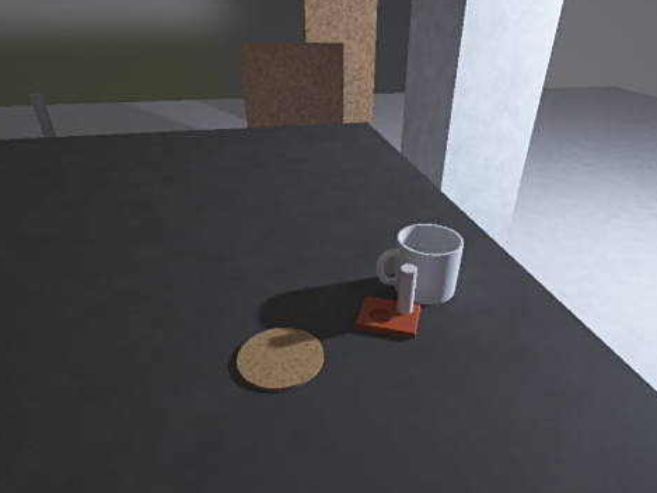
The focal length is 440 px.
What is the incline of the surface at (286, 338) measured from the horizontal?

0 degrees.

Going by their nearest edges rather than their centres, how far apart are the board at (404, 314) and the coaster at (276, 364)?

52 mm.

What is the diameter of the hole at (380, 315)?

29 mm.

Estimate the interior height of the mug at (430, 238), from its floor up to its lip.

72 mm.

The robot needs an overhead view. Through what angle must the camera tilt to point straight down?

60 degrees.

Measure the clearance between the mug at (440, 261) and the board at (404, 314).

13 mm.

